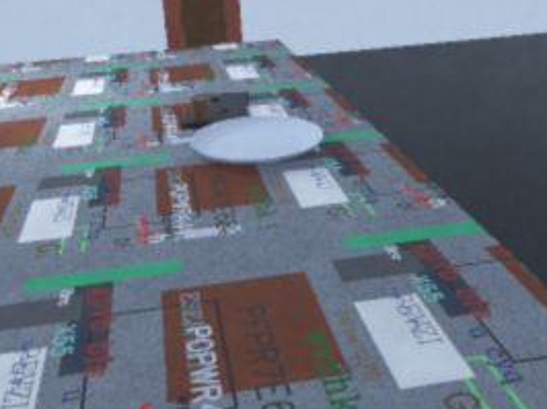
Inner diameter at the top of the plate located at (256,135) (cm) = 19.4
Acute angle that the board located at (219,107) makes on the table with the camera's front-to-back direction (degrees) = 2
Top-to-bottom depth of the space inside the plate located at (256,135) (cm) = 1.5
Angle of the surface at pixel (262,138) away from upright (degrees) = 89
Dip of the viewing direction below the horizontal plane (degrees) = 25
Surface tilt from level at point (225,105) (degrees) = 0
